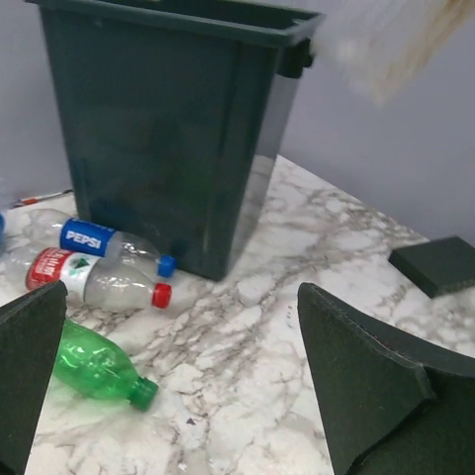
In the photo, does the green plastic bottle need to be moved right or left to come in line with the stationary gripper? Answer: right
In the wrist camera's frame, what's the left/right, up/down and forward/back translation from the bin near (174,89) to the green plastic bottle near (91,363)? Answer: 8.3 cm left, 28.8 cm down, 2.5 cm back
